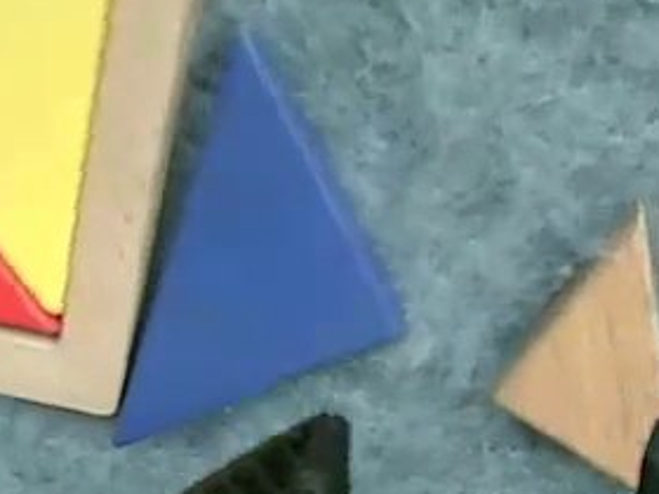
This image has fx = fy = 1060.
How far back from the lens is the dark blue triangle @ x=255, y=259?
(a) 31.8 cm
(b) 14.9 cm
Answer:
(b)
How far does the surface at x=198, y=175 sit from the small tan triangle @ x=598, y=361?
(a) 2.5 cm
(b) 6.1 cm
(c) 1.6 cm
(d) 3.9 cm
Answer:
(b)
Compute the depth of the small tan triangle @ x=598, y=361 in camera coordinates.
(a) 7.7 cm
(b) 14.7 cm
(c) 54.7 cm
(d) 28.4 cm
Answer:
(b)
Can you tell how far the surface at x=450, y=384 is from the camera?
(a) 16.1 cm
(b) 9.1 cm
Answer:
(a)
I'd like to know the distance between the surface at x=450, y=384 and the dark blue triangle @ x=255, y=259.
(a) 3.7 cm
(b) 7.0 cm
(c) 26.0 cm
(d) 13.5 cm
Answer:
(a)
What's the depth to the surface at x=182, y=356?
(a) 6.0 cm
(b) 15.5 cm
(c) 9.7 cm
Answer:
(b)
